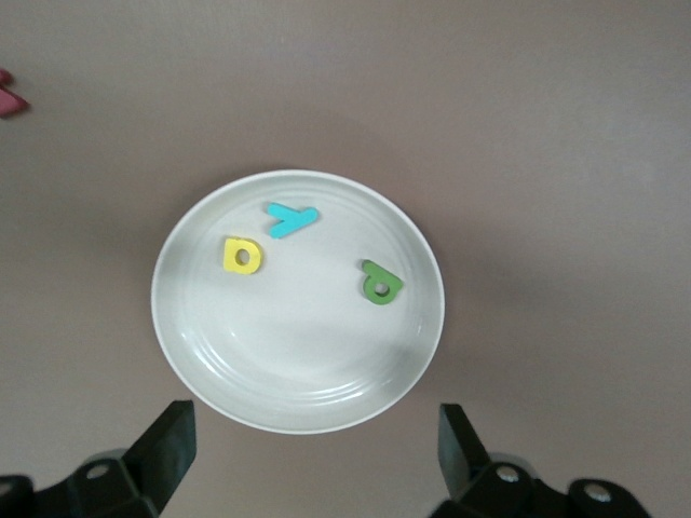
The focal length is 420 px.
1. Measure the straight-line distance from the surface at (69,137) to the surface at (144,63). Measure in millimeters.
70
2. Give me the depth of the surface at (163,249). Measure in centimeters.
27.3
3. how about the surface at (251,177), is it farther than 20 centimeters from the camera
yes
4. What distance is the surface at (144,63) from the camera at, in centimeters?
25.6
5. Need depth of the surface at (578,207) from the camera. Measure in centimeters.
29.0
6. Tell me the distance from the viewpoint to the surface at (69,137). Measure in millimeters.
269
